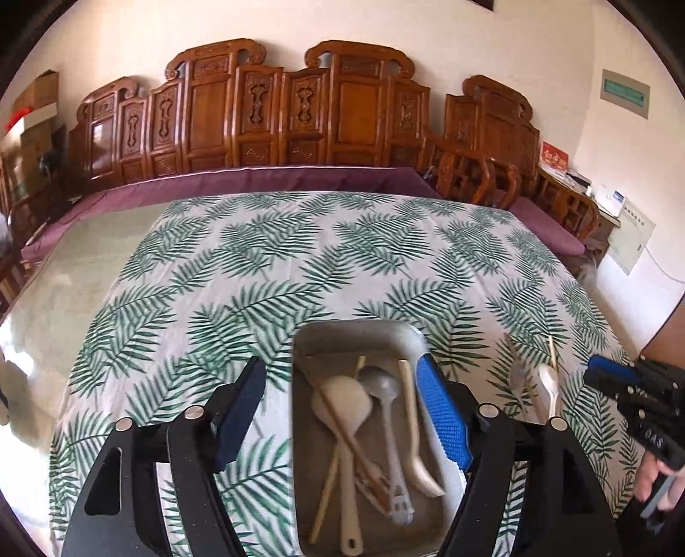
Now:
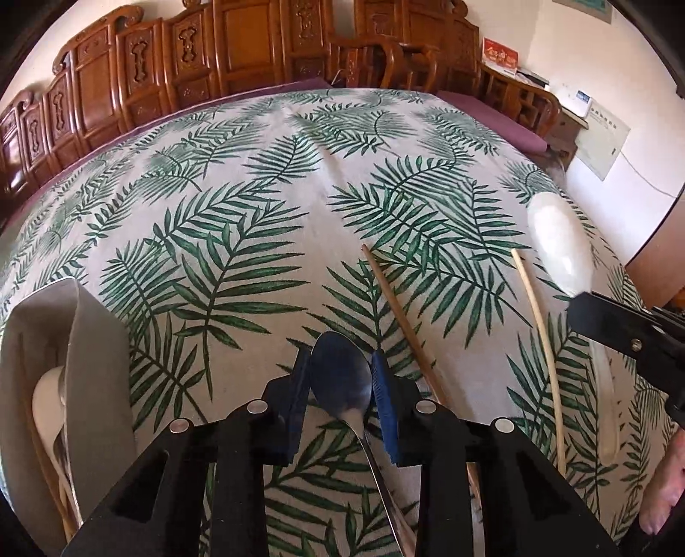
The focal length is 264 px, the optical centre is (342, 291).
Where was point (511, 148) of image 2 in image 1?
[562, 268]
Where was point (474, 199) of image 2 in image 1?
[545, 310]
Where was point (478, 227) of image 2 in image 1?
[547, 326]
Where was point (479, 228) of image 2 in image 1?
[548, 326]
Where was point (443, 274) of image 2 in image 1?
[536, 349]
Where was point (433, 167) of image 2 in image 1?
[525, 288]
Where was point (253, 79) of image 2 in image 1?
[356, 156]
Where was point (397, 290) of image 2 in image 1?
[521, 354]
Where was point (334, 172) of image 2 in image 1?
[482, 286]
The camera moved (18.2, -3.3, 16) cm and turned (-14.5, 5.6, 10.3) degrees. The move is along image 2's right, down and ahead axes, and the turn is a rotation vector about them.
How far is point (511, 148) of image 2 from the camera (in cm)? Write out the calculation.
In image 1: (562, 268)
Lens distortion: too large to triangulate
Estimated depth: about 32.5 cm
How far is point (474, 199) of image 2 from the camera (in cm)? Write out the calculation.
In image 1: (545, 310)
Lens distortion: too large to triangulate
Estimated depth: about 21.8 cm
